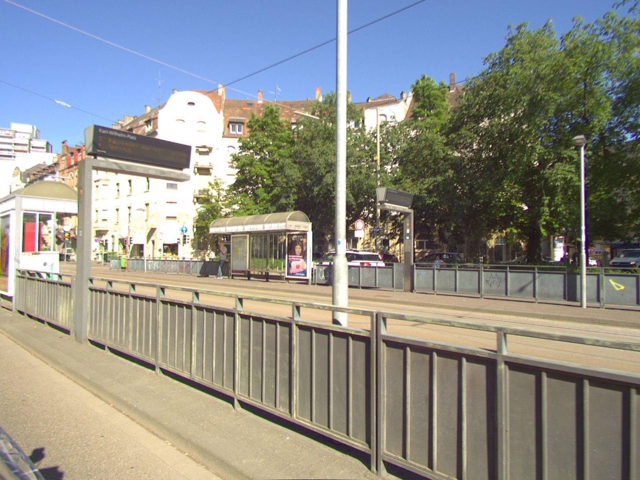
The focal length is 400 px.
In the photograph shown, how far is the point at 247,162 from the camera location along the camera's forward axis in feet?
104

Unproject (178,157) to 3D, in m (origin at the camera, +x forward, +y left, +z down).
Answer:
(6.89, 2.46, -1.40)

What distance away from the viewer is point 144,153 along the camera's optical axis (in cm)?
644

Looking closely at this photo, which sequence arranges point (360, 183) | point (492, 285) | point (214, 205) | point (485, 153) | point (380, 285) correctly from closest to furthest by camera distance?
point (492, 285)
point (380, 285)
point (485, 153)
point (360, 183)
point (214, 205)

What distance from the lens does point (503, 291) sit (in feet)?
36.7

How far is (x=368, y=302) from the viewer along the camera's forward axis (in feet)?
38.6

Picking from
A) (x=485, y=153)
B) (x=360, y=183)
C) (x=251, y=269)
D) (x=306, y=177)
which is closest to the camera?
(x=251, y=269)

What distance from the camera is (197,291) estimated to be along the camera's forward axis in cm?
1572

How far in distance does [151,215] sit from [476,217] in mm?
38023

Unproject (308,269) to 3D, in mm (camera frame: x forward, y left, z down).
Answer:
(15905, 477, 1141)

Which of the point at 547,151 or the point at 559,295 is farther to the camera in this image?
the point at 547,151

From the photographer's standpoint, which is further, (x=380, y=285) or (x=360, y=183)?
(x=360, y=183)

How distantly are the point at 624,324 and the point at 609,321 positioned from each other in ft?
0.79

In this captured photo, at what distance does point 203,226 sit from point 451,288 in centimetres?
3499

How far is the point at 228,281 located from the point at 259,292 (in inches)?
193

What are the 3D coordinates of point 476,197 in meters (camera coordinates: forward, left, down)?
(19.88, -7.74, -2.05)

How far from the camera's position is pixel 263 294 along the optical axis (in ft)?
47.0

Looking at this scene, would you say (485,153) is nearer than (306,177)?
Yes

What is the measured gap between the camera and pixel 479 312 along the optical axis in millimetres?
9700

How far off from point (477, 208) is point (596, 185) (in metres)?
6.88

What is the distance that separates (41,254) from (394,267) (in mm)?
12094

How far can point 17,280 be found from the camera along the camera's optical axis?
27.6ft

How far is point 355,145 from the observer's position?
9.48ft
